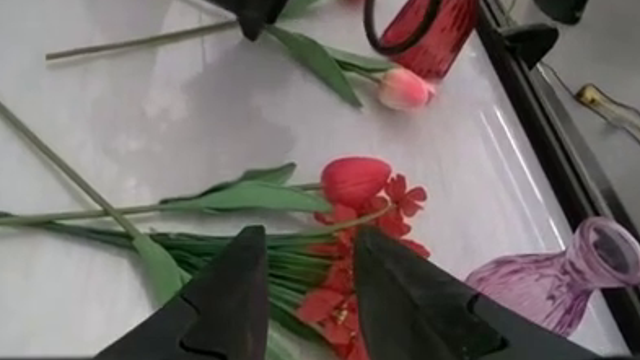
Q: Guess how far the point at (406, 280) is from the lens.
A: 8.0 cm
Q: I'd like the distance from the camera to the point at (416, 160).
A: 42.8 cm
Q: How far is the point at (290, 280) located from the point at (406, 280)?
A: 23.0 cm
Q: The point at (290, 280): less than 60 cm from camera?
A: yes
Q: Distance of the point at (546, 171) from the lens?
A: 47.6 cm
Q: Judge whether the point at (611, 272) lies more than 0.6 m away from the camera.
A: no
